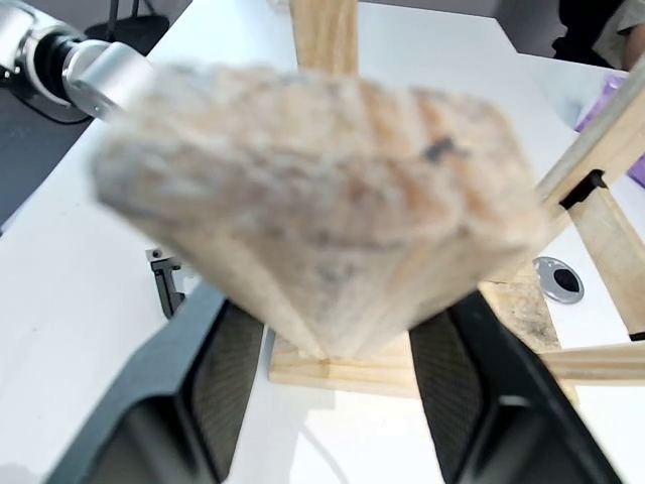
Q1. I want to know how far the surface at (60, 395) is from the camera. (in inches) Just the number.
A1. 9.0

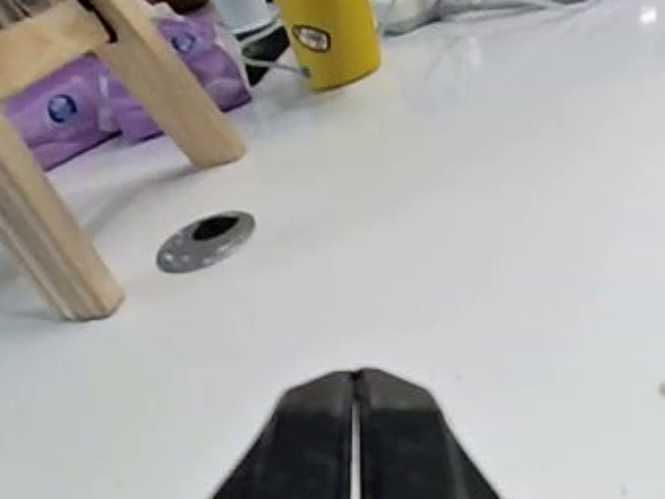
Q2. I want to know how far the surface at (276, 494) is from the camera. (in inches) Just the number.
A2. 2.5

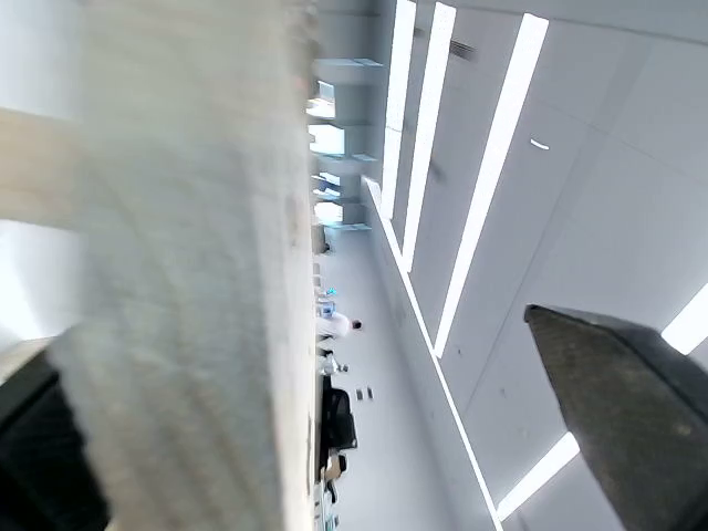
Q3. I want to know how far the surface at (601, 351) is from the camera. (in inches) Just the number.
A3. 2.6

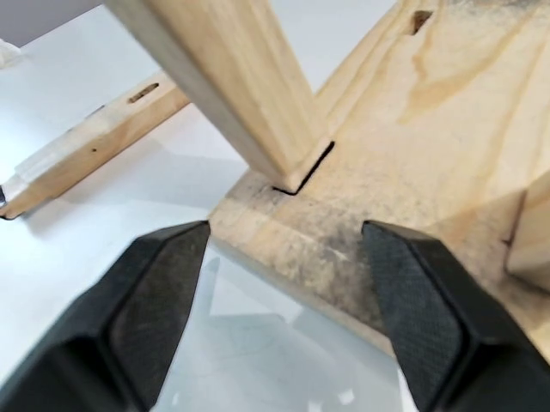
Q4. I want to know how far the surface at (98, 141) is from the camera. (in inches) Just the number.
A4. 7.8

